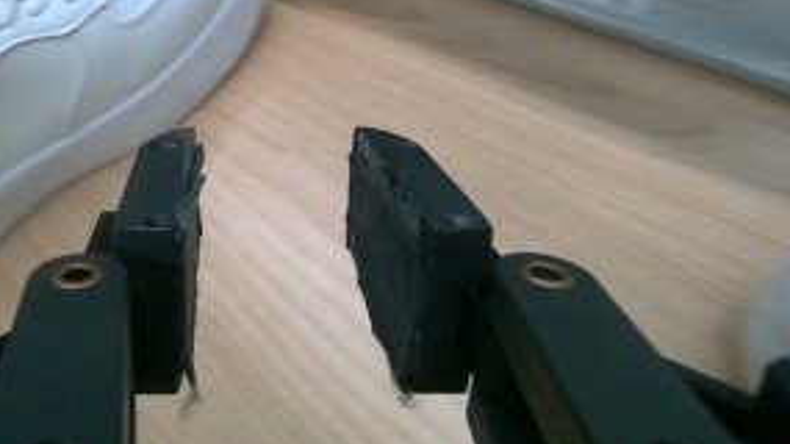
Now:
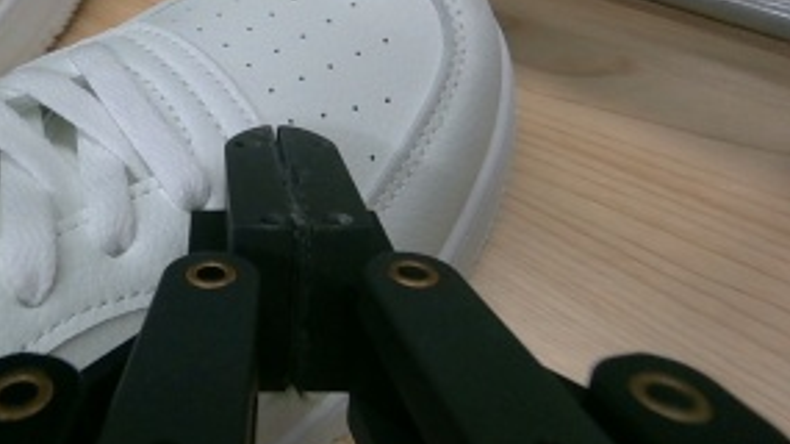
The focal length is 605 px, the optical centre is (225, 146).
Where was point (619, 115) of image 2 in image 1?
[698, 168]
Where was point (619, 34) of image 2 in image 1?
[703, 105]
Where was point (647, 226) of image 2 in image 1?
[717, 257]
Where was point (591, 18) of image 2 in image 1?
[679, 90]
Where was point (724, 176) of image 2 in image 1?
out of view
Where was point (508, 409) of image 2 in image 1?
on the gripper
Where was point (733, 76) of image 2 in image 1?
out of view
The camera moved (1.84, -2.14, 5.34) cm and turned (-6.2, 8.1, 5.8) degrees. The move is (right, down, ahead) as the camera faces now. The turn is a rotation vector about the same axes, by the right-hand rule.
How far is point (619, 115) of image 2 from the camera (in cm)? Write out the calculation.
Same point in image 1: (698, 168)
Lens distortion: small
Without the rotation = (698, 168) rotated by (6.2, -8.1, -5.8) degrees = (572, 64)
Disparity in y = 64 − 115 = -51 px
Pixels from centre = 64 − 146 = -82 px
Depth = (focal length × move down − pixels from centre × move ahead) / disparity = (605 × (-2.14) − (-82) × 5.34) / (-51) = (-1294.7 − (-437.88)) / (-51) = -856.82 / (-51) = 16.8 cm
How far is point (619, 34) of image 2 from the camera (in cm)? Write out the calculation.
Same point in image 1: (703, 105)
Lens distortion: small
Without the rotation = (703, 105) rotated by (6.2, -8.1, -5.8) degrees = (575, 5)
Disparity in x = 575 − 619 = -44 px
Pixels from centre = 575 − 225 = 350 px
Depth = (focal length × move right − pixels from centre × move ahead) / disparity = (605 × 1.84 − 350 × 5.34) / (-44) = (1113.2 − 1869) / (-44) = -755.8 / (-44) = 17.2 cm
